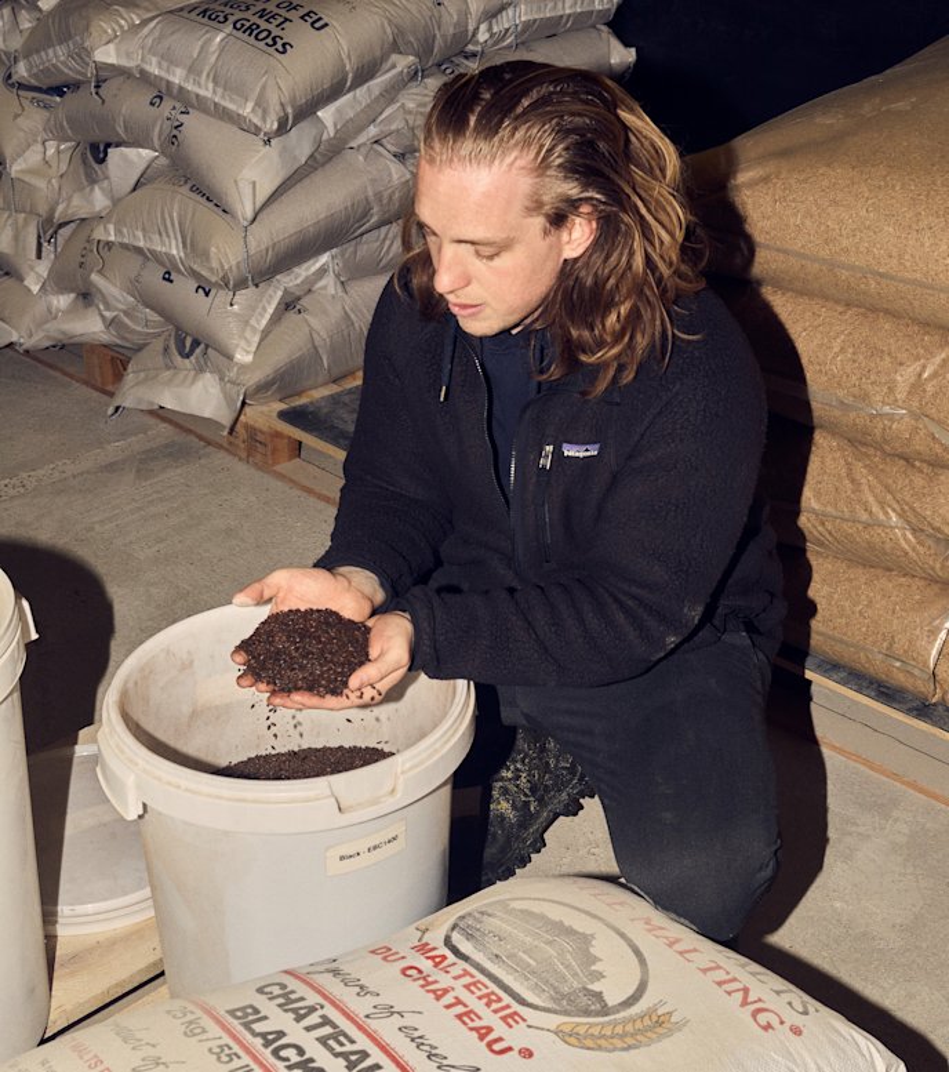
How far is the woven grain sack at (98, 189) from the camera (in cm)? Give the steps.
Opposite edges: (52, 220), (156, 153)
Actual span ~ 31.3 cm
Apparent span = sqrt((156 - 52)**2 + (220 - 153)**2) = 124 px
Focal length ~ 1400 px
Distance = focal length * actual span / apparent span = 1400 * 31.3 / 124 = 353.4 cm
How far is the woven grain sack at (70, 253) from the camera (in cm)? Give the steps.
Opposite edges: (90, 218), (65, 294)
Actual span ~ 20.5 cm
Apparent span = sqrt((90 - 65)**2 + (294 - 218)**2) = 80 px
Distance = focal length * actual span / apparent span = 1400 * 20.5 / 80 = 358.8 cm
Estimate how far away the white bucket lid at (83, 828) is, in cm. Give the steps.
Opposite edges: (70, 747), (103, 932)
Actual span ~ 25.7 cm
Apparent span = sqrt((103 - 70)**2 + (932 - 747)**2) = 188 px
Distance = focal length * actual span / apparent span = 1400 * 25.7 / 188 = 191.4 cm
